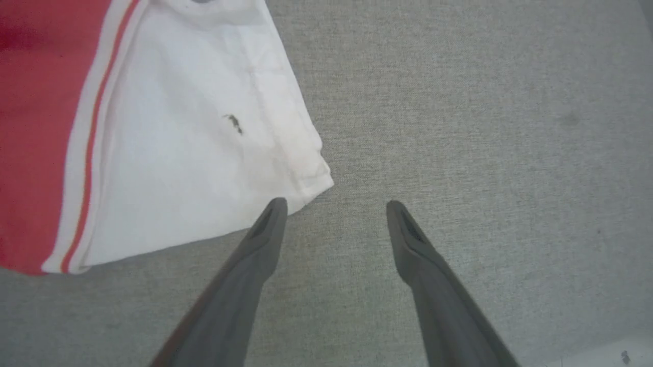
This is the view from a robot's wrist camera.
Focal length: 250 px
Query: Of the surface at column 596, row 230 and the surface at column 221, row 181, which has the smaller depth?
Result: the surface at column 221, row 181
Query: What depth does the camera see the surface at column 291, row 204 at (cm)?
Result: 12.7 cm
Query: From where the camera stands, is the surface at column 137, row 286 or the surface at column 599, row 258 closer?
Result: the surface at column 137, row 286
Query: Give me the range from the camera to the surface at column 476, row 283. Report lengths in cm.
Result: 13.9 cm
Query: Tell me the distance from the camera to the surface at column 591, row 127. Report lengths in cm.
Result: 15.8 cm
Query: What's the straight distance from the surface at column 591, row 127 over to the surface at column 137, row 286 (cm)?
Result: 27.9 cm
